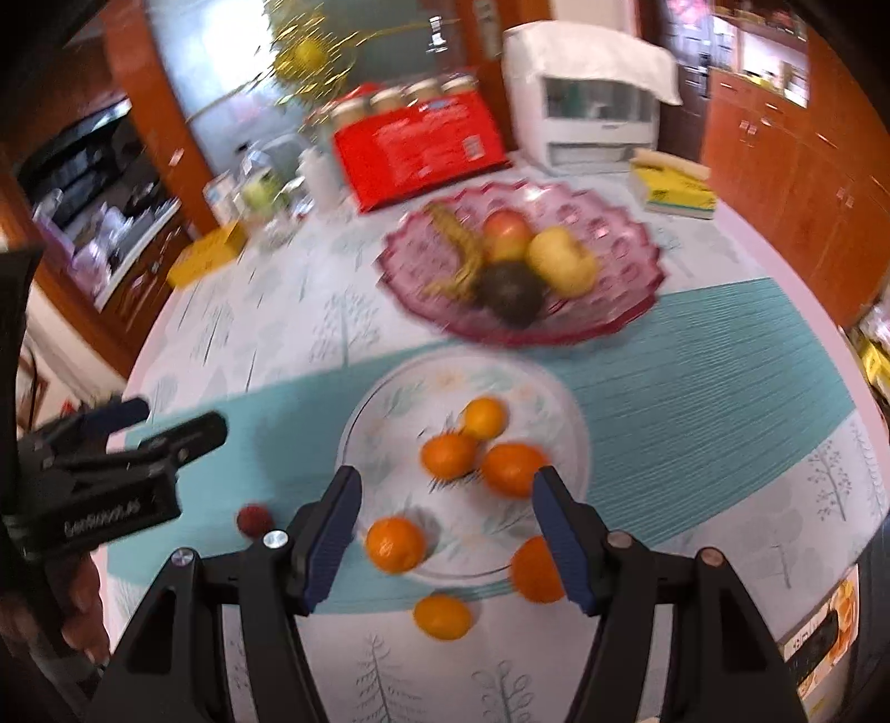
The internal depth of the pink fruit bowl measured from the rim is 0.065 m.
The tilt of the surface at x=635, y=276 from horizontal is 47 degrees.
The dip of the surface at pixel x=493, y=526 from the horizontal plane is 0 degrees.
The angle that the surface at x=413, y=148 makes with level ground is 70 degrees.
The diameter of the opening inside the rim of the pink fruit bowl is 0.257 m.
